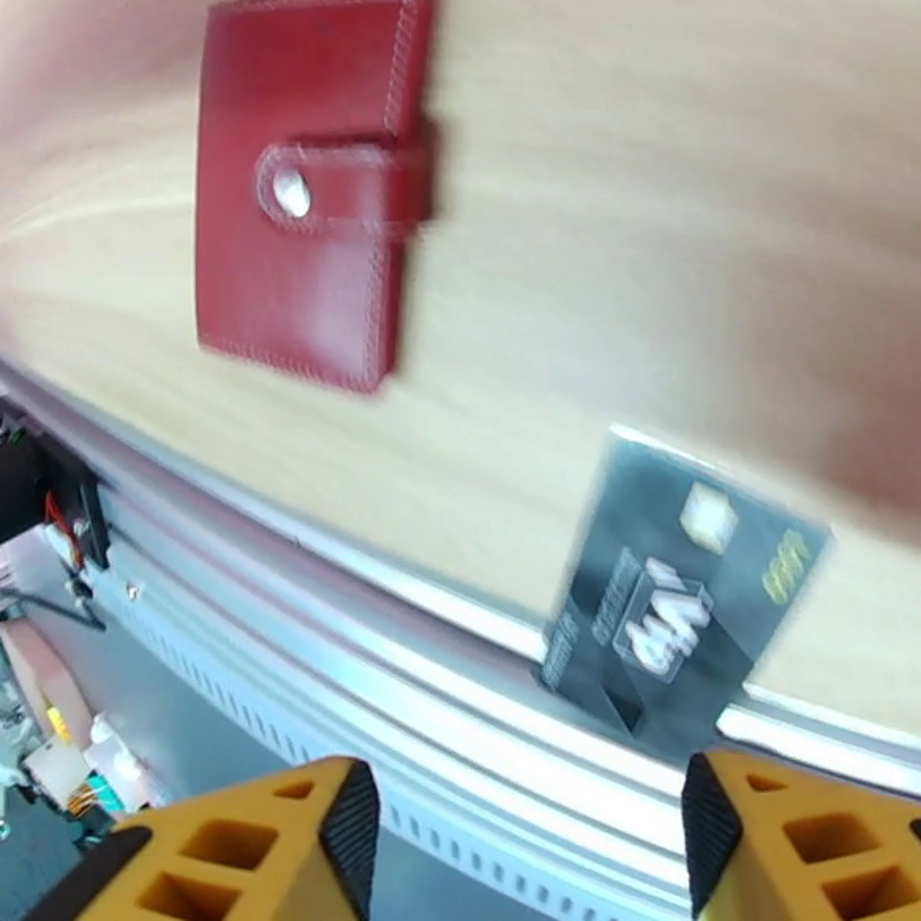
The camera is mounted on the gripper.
> Tell me how far the end effector's fingertips are from the card holder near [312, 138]. I need it in mm.
144 millimeters
> Tell me how far the end effector's fingertips are from the dark card. I need it in mm.
72 millimeters
